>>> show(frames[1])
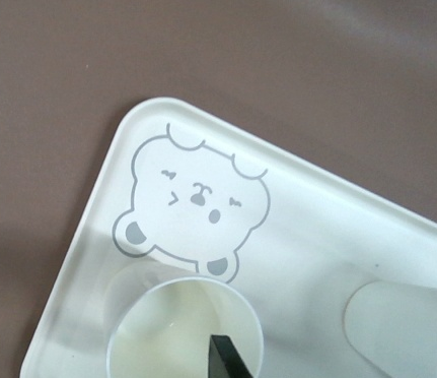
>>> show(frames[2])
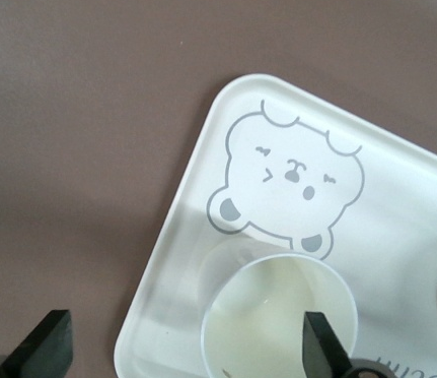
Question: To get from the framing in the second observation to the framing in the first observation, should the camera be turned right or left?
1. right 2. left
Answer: 1

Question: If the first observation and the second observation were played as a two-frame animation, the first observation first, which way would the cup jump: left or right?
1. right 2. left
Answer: 1

